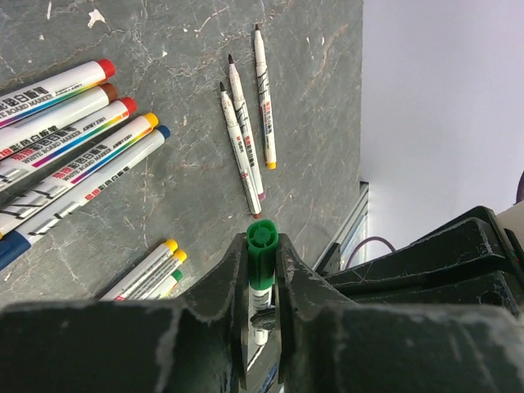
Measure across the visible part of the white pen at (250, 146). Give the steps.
Actual size ≈ 13.3 cm
Endpoints: (228, 58), (263, 198)
Apparent size = √((263 − 228)² + (198 − 58)²) = 144 px
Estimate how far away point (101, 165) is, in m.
0.169
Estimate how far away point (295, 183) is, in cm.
40.4
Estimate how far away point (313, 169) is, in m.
0.450
